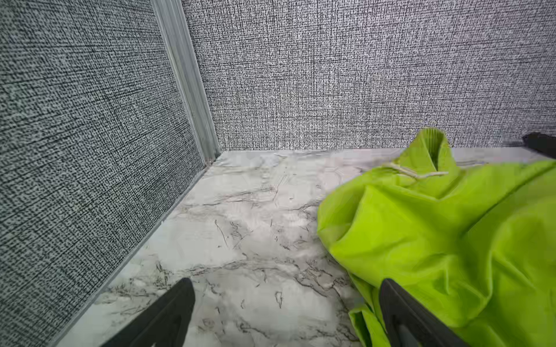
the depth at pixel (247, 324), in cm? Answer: 19 centimeters
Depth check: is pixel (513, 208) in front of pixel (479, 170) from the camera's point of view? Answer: Yes
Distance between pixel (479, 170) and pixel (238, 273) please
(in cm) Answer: 26 centimeters
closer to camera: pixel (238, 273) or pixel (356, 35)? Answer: Pixel (238, 273)
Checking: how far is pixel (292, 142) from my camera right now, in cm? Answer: 52 centimeters
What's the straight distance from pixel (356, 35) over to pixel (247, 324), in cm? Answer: 50 centimeters
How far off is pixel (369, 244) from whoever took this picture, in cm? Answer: 19 centimeters
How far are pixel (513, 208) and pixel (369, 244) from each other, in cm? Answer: 11 centimeters
